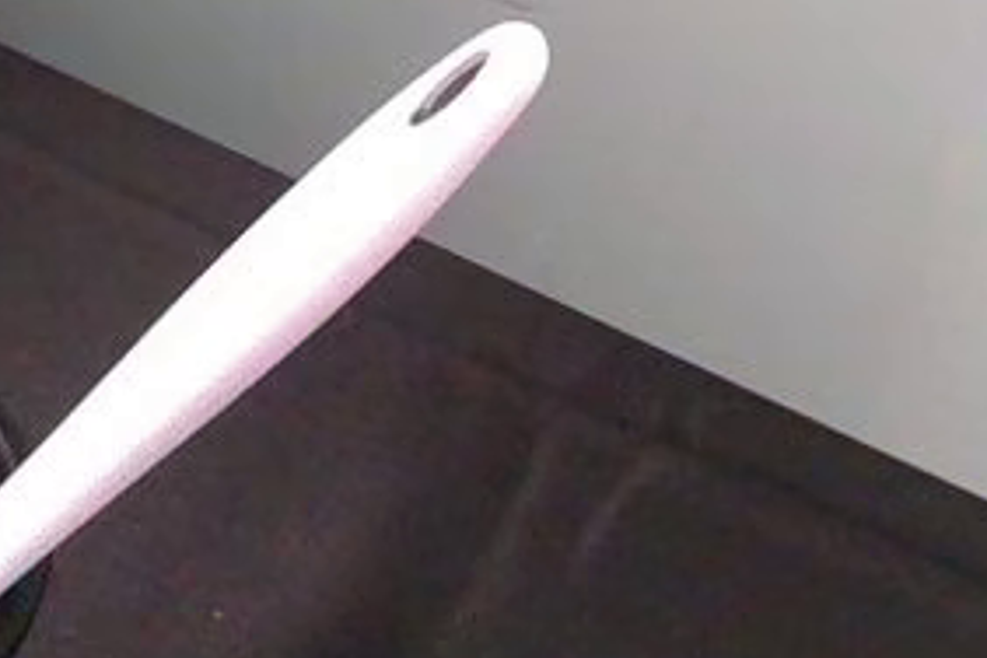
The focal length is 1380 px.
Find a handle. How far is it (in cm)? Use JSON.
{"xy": [362, 204], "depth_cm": 15.3}
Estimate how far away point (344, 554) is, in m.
0.327
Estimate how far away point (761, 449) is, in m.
0.379
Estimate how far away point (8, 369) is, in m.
0.355
